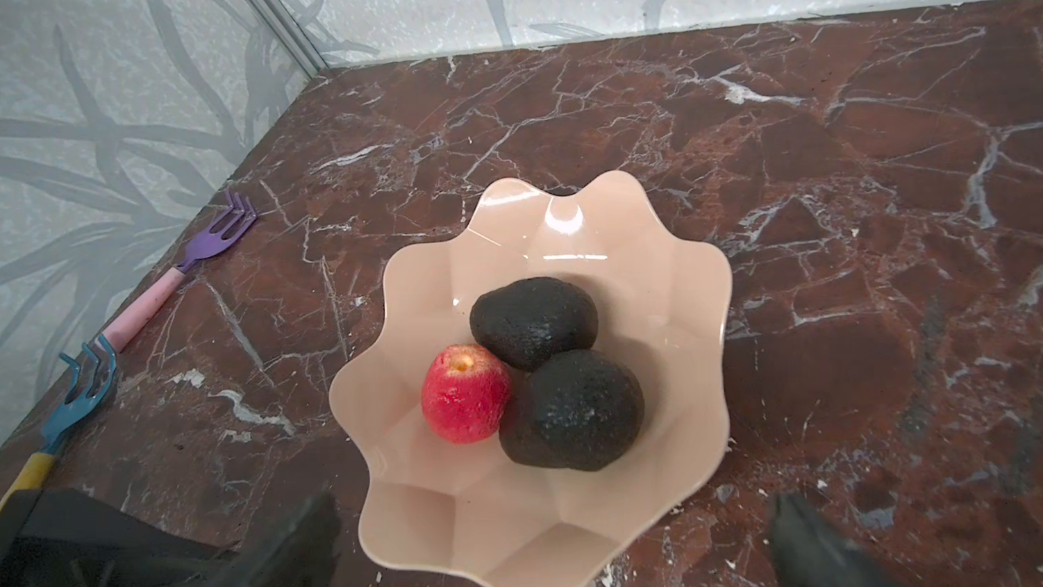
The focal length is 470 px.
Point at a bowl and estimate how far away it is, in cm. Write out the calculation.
Pixel: (487, 519)
Endpoints: (359, 535), (694, 242)
Size in pixels = sqrt((694 - 359)^2 + (535 - 242)^2) = 445 px
Real size ≈ 24.0 cm
Depth = focal length * real size / size in pixels = 470 * 24.0 / 445 = 25.3 cm
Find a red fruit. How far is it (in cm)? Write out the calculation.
Pixel: (468, 383)
Endpoints: (425, 380), (504, 406)
Size in pixels = sqrt((504 - 425)^2 + (406 - 380)^2) = 83 px
Real size ≈ 5.0 cm
Depth = focal length * real size / size in pixels = 470 * 5.0 / 83 = 28.3 cm
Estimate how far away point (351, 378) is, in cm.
31.0
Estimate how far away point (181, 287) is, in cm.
55.7
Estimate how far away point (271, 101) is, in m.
0.78
